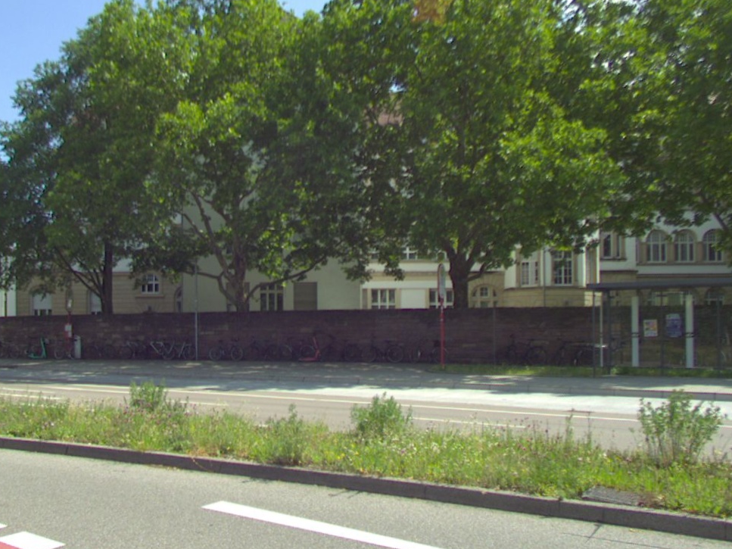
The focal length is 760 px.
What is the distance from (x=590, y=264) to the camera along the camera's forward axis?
6054cm

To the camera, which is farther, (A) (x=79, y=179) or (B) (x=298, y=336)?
(B) (x=298, y=336)

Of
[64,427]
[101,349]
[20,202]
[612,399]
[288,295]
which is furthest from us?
[288,295]

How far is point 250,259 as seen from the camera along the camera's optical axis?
39.6 m

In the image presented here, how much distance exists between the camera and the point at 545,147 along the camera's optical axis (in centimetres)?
2463

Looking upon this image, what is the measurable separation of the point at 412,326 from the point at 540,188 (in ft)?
28.9

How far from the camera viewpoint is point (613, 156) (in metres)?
29.3

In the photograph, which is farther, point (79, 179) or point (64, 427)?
point (79, 179)

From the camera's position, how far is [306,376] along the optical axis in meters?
24.6

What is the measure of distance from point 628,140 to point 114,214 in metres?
20.9

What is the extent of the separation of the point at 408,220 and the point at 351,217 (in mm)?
11869

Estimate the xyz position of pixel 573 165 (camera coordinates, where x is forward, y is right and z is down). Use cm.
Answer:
(2443, 603, -313)

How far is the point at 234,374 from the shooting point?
85.6 ft

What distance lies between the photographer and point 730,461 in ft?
21.2

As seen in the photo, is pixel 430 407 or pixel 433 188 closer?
pixel 430 407

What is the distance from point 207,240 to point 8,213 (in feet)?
32.0

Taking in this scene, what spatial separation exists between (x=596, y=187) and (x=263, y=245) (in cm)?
2006

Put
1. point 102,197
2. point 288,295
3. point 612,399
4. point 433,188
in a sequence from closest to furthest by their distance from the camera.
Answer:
point 612,399, point 433,188, point 102,197, point 288,295

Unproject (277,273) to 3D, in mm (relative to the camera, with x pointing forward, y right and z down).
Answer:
(38943, -4612, -61)

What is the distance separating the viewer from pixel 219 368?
97.7 ft

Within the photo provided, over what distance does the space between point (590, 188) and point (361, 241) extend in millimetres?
13786

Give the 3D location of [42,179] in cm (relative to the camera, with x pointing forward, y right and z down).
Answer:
(3221, -1444, -424)

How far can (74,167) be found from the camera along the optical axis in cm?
2967
